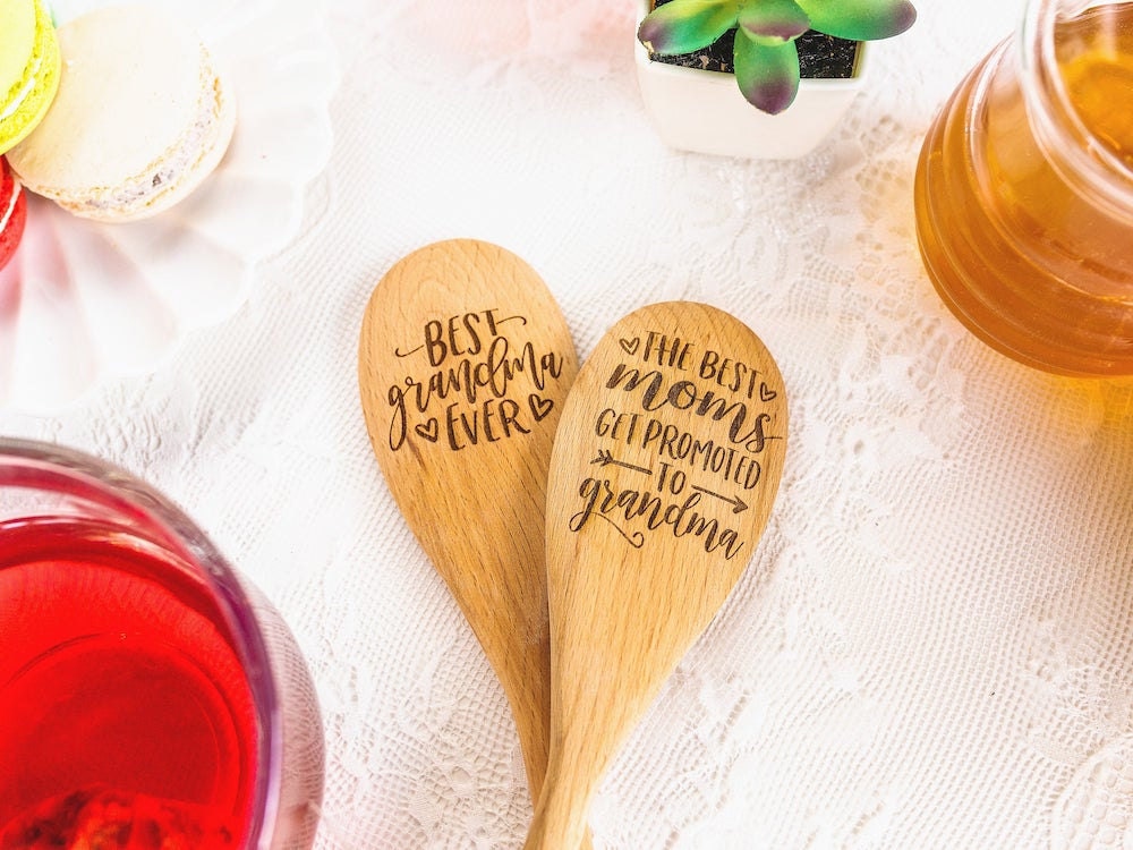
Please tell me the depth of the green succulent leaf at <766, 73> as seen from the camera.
361mm

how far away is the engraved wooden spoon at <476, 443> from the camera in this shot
400mm

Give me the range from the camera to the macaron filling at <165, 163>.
390mm

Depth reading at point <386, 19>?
430mm

